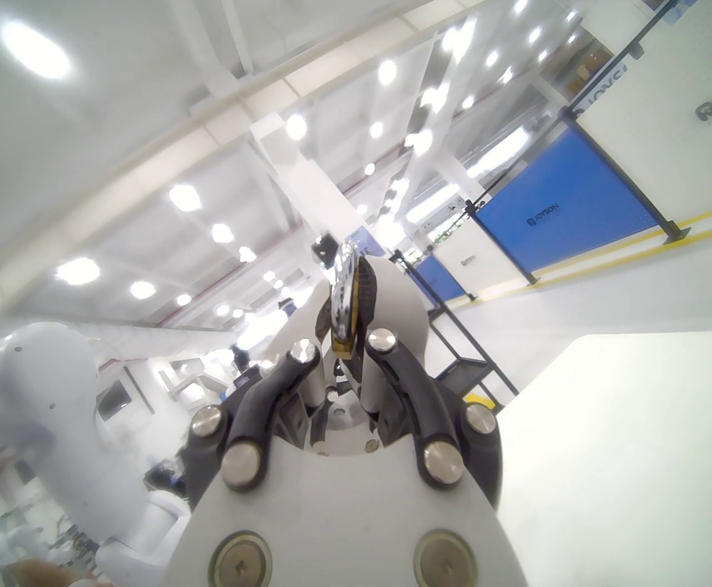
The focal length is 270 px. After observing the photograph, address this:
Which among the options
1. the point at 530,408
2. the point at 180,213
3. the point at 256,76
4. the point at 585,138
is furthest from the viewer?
the point at 180,213

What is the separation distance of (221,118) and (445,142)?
15.839 ft

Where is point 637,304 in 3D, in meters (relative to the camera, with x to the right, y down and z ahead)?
(1.641, 0.131, 1.463)

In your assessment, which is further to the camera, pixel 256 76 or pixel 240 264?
pixel 240 264

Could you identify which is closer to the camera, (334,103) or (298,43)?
(298,43)

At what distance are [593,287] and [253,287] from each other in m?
6.389

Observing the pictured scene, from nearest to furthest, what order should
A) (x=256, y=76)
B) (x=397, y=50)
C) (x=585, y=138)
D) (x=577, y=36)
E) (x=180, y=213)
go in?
1. (x=585, y=138)
2. (x=256, y=76)
3. (x=397, y=50)
4. (x=180, y=213)
5. (x=577, y=36)

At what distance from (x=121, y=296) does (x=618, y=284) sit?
6.368 m

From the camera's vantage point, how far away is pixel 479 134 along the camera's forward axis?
6.323m

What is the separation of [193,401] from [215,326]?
182.3 centimetres

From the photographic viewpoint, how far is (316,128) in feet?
13.167

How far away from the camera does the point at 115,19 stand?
6.301ft

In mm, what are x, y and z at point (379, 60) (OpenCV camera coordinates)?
(311, -2878, 3346)

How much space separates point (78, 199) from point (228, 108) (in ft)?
6.674

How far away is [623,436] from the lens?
0.319 metres

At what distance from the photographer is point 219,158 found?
11.695 ft

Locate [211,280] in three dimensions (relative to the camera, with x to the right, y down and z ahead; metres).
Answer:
(-3.103, -0.030, 5.677)

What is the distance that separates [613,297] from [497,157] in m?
5.278

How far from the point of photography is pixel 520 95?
571.6cm

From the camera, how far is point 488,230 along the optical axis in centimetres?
309.2

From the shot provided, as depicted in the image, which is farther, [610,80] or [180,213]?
[180,213]

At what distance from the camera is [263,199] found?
4.767 m

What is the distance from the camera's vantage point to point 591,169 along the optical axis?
185.0 centimetres
